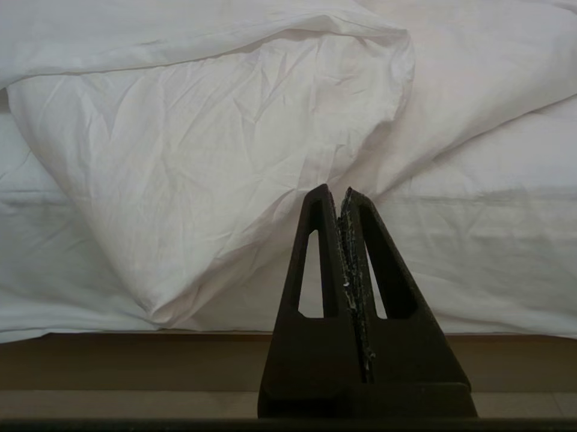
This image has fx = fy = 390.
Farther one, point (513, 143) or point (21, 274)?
My answer is point (21, 274).

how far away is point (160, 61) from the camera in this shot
Close to 43.8 centimetres.

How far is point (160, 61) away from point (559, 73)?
Roughly 47.6 centimetres in a straight line.

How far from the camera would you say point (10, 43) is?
Depth: 51.0 centimetres.

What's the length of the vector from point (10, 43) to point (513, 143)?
The distance is about 63.0 centimetres.

